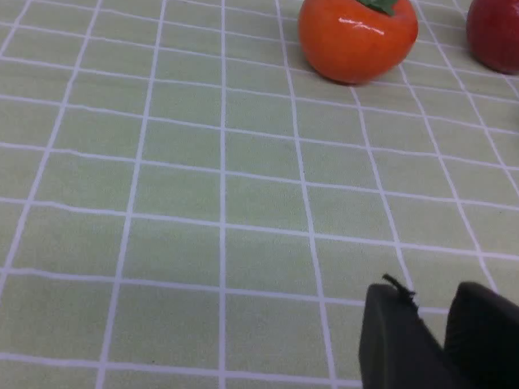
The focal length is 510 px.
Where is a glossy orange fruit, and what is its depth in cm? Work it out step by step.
Position in the image: (356, 20)
Edge pixels: (298, 31), (417, 31)
Size in the image = 417 − 298 = 119 px
Actual size ≈ 7.9 cm
Distance = focal length × actual size ÷ size in the image = 510 × 7.9 ÷ 119 = 33.9 cm
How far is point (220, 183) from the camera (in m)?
0.28
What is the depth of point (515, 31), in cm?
39.0
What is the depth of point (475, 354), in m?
0.10
